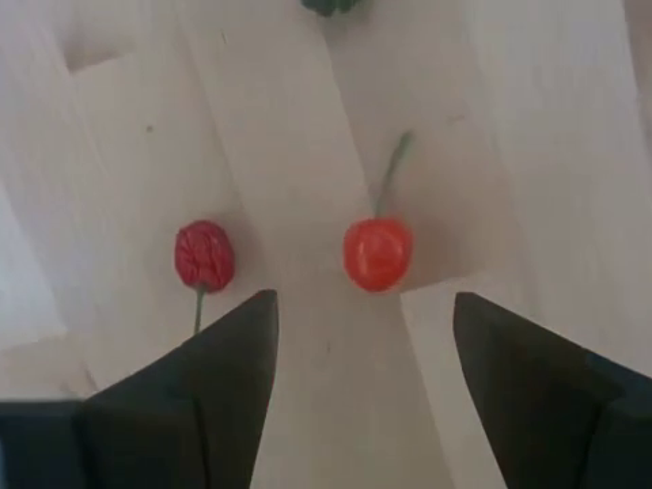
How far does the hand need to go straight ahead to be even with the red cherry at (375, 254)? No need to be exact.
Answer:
4 cm forward.
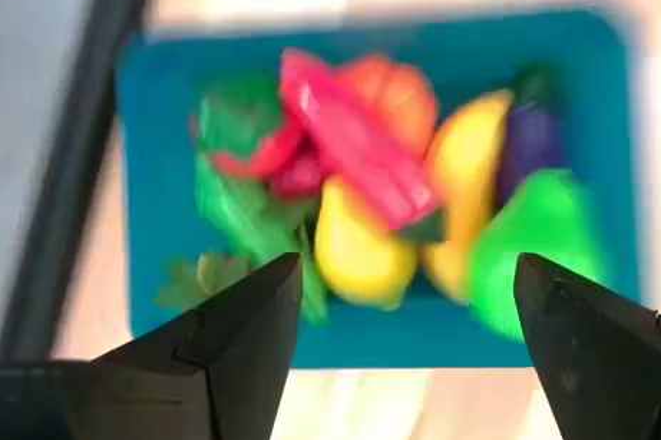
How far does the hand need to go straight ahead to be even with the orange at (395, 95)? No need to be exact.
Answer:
8 cm forward.
